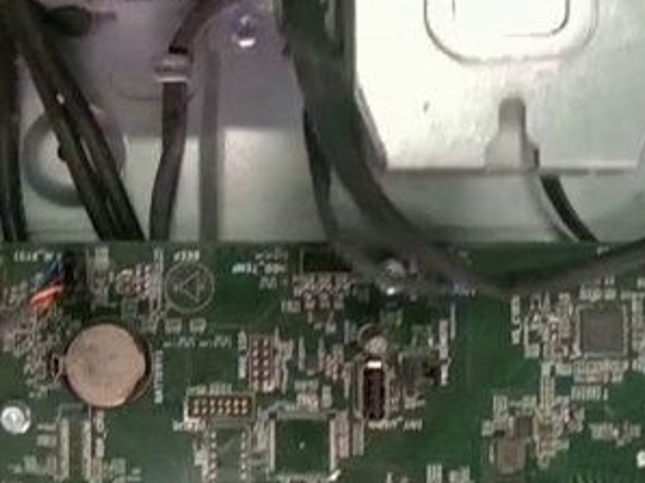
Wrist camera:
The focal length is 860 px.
From the camera's viewpoint, the farther of point (617, 286) and point (353, 159) is point (617, 286).
For point (598, 113) versus point (241, 224), the deeper object is point (241, 224).
Point (278, 243) has a depth from the camera of 0.22 m.
Measured from the camera, point (163, 113) is 0.23 m away.
Seen from the camera, point (570, 258) lies at a depth of 0.22 m.
